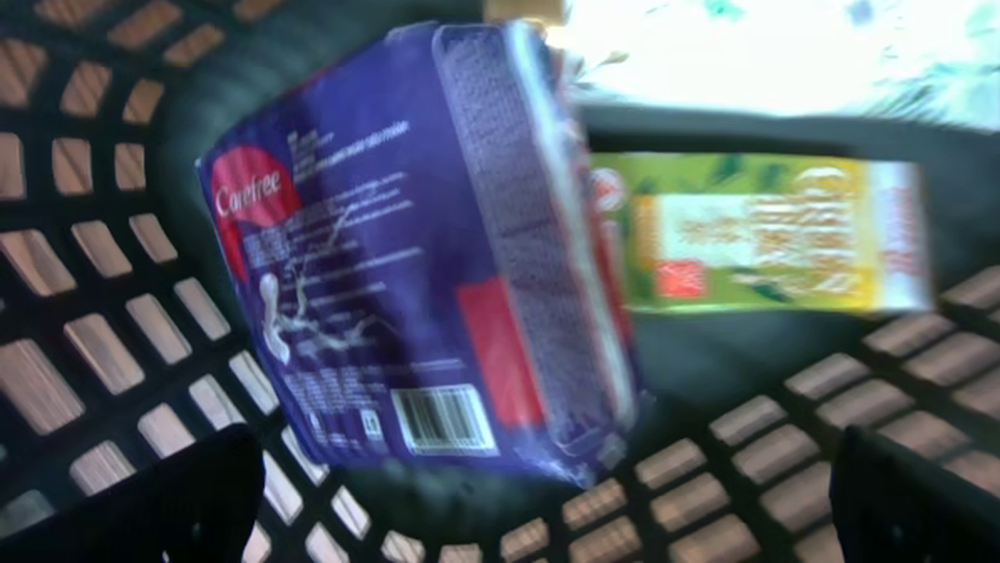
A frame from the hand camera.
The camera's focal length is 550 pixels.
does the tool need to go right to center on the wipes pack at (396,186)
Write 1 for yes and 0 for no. 0
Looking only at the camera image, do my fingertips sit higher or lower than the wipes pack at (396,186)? lower
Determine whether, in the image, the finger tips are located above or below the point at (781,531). above
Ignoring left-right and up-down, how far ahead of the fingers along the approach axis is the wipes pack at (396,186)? 2.5in
